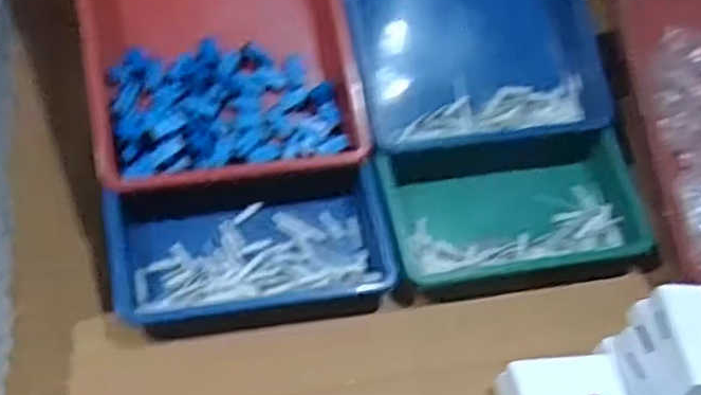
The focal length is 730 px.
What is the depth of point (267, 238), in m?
0.622
